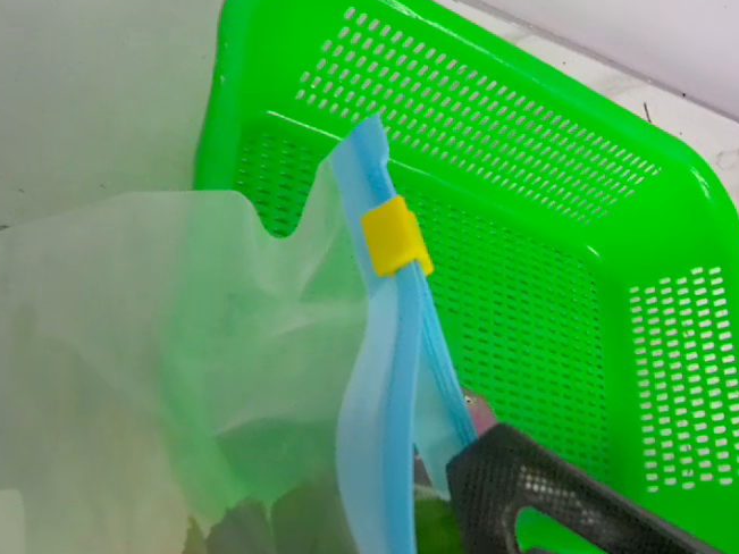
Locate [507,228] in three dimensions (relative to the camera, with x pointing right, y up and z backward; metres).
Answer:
(0.096, 0.032, -0.520)

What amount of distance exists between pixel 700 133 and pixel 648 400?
1.036ft

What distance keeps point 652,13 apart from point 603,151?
0.715 feet

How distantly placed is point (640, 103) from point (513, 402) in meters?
0.332

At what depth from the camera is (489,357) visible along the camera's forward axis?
0.478 m

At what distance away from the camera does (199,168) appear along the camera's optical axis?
29.9cm

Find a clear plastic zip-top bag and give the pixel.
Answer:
(82, 262)

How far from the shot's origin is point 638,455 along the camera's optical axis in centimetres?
50.8

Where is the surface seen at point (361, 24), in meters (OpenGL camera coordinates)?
(-0.003, 0.124, -0.393)

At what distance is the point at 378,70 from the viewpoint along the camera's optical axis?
41.8 centimetres

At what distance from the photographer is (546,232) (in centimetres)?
53.6

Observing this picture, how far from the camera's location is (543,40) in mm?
628

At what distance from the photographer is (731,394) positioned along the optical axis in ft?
1.542

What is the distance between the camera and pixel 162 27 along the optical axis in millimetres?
424
